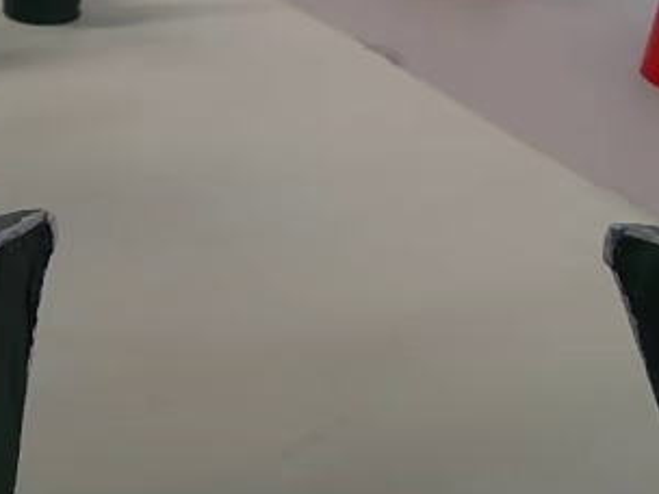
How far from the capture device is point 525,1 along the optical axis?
26.07 inches

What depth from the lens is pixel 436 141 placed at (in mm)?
411

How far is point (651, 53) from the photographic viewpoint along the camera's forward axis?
529mm

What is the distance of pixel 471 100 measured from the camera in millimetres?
464

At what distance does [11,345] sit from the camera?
89 mm

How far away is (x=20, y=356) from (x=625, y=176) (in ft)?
1.175

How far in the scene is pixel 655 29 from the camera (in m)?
0.529

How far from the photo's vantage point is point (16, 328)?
0.298 ft

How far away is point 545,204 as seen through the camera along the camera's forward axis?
1.212 ft

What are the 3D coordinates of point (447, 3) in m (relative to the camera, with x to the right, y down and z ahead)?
(0.089, -0.184, 0.630)

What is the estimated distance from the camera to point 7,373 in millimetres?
86

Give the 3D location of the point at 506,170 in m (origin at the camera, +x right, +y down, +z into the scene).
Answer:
(0.081, -0.036, 0.394)

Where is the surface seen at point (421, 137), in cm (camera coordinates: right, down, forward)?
(4.5, -5.4, 41.4)
